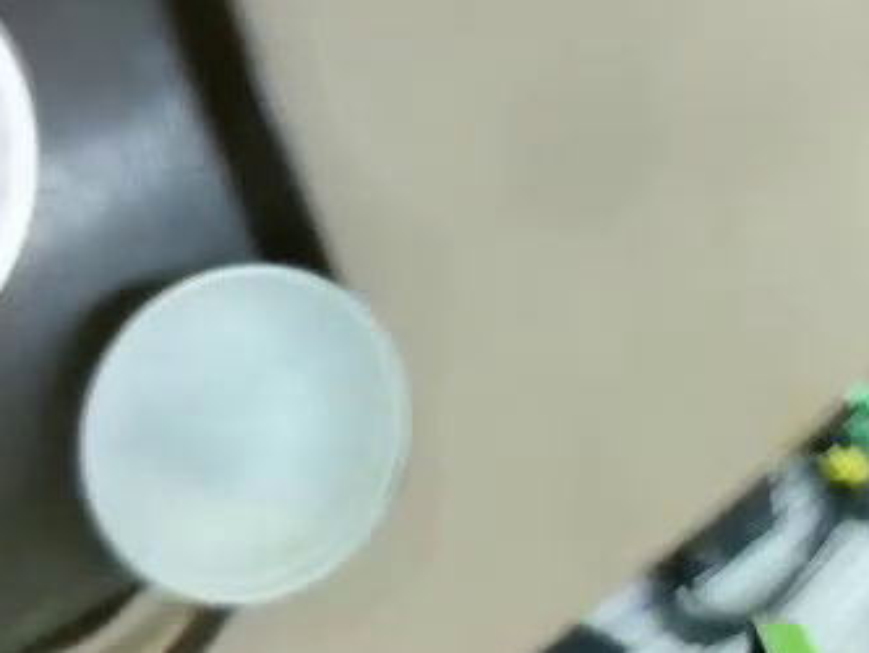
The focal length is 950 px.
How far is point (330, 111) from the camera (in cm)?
38.3
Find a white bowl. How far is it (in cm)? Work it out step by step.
Pixel: (249, 421)
Edges: (245, 267), (245, 602)
Size in pixels = 602 - 267 = 335 px
Actual size ≈ 12.7 cm
Distance = focal length · actual size / size in pixels = 950 · 12.7 / 335 = 36.0 cm
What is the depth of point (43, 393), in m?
0.324
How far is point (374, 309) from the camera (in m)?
0.404
